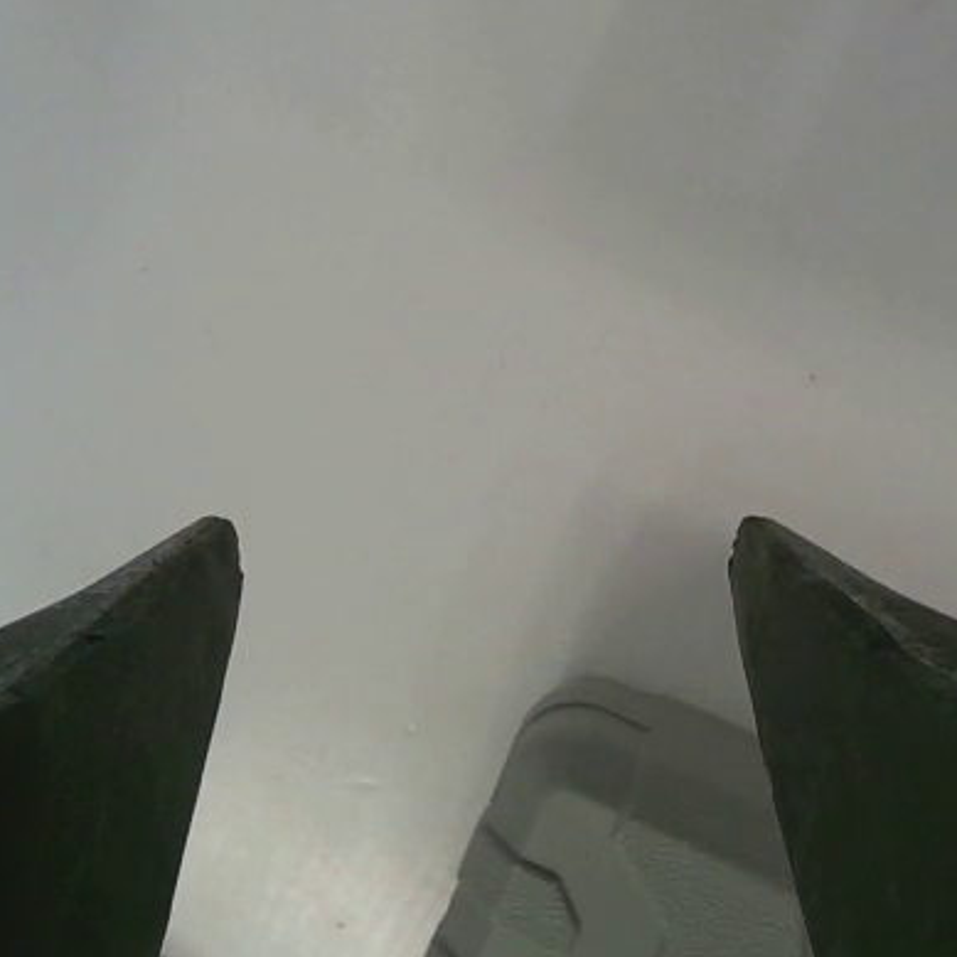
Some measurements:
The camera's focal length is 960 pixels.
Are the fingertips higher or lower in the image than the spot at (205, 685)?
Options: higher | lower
higher
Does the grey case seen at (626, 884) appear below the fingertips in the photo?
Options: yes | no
yes
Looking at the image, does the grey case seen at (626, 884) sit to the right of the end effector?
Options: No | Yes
Yes
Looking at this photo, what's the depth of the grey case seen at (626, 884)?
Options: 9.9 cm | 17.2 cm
17.2 cm
